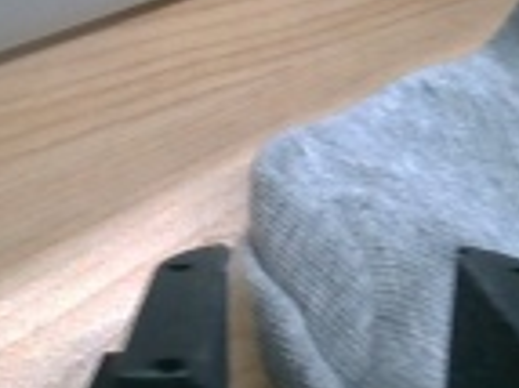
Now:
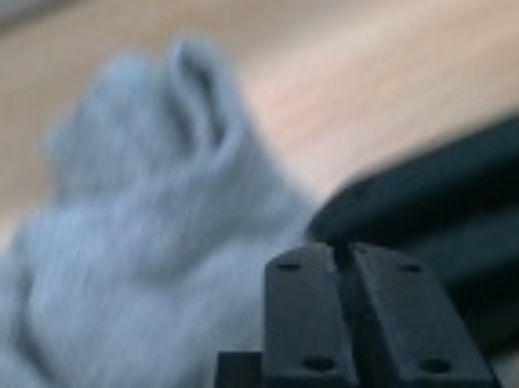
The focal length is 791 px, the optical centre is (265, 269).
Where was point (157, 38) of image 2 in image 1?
[392, 1]
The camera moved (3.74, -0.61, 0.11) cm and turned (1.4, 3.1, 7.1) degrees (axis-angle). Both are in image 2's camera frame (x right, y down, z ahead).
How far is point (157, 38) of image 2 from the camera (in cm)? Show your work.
Same point in image 1: (392, 1)
Lens distortion: small
With the camera's turn undone = (392, 1) rotated by (-1.4, -3.1, -7.1) degrees = (315, 13)
Shift in x = 315 - 157 = 158 px
Pixels from centre = 315 - 265 = 50 px
Depth = (focal length · move right - pixels from centre · move ahead) / shift = (791 · 3.74 - 50 · 0.11) / 158 = (2958.34 - 5.5) / 158 = 2952.84 / 158 = 18.7 cm
